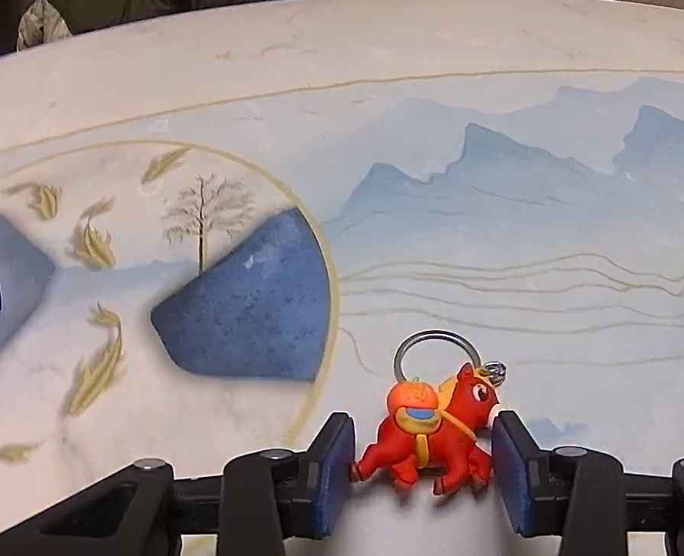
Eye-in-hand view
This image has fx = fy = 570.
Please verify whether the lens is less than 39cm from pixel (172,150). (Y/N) Y
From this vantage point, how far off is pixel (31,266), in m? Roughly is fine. 0.24m
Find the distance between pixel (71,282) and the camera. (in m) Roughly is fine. 0.23m
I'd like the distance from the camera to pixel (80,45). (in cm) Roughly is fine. 43cm
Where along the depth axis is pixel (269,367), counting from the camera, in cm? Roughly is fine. 20cm
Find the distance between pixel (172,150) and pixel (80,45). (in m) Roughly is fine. 0.23m
